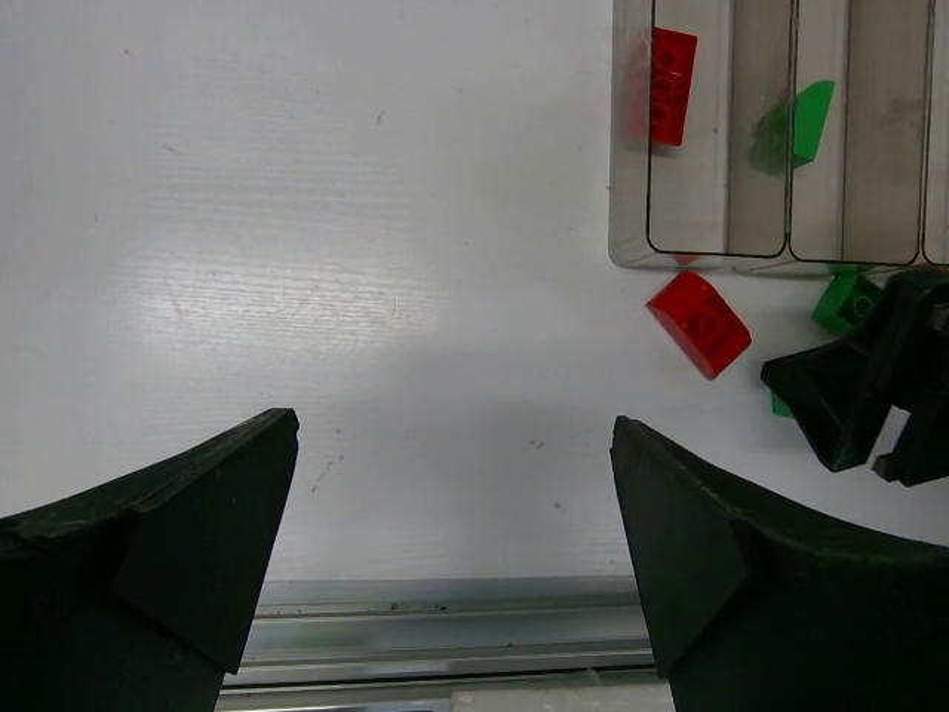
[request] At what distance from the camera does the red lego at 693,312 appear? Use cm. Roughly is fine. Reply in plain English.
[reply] Estimated at 34cm.
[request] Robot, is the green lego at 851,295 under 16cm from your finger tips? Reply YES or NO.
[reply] NO.
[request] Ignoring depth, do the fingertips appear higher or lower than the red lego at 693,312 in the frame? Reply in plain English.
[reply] In the frame, the fingertips appear lower than the red lego at 693,312.
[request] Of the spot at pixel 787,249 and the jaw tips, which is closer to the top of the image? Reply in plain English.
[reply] The spot at pixel 787,249 is nearer the top of the image than the jaw tips.
